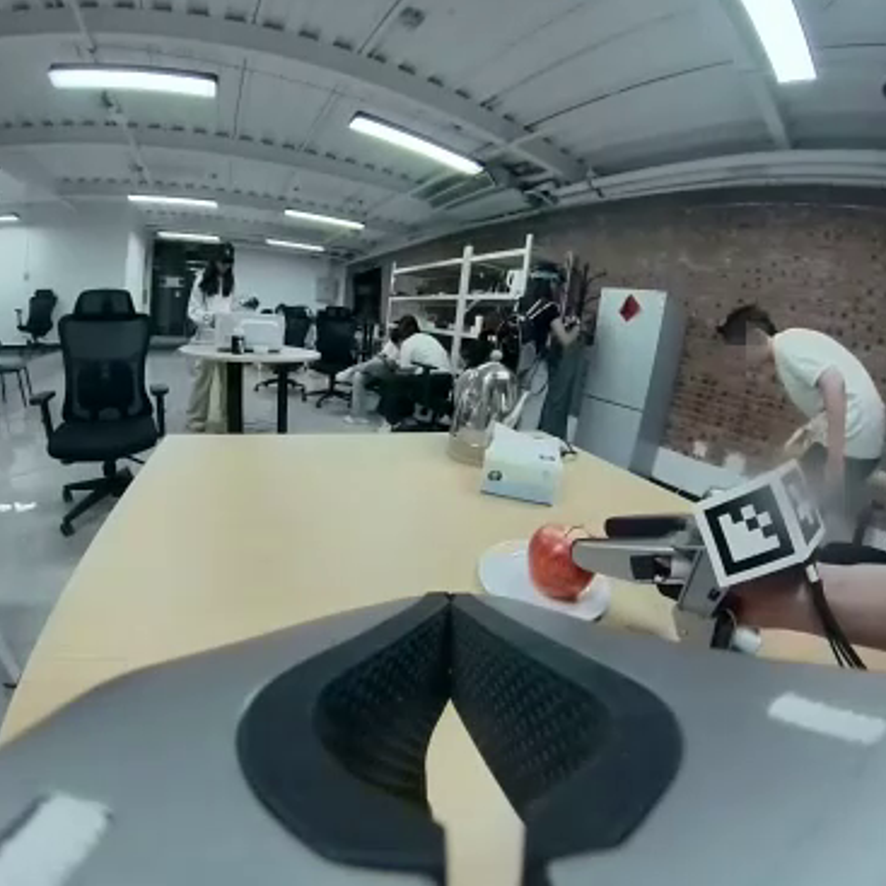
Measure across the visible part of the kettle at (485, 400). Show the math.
Real span ≈ 20.5 cm
Endpoints: (449, 445), (510, 370)
Span in pixels = √((510 - 449)² + (445 - 370)²) = 97 px
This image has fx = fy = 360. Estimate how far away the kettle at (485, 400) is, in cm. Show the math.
Depth = focal length · real span / span in pixels = 360 · 20.5 / 97 = 76.1 cm
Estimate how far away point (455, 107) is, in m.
2.143
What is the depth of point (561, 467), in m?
0.589
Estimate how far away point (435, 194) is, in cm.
380.1
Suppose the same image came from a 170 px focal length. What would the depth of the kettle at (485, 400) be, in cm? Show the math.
Depth = focal length · real span / span in pixels = 170 · 20.5 / 97 = 35.9 cm
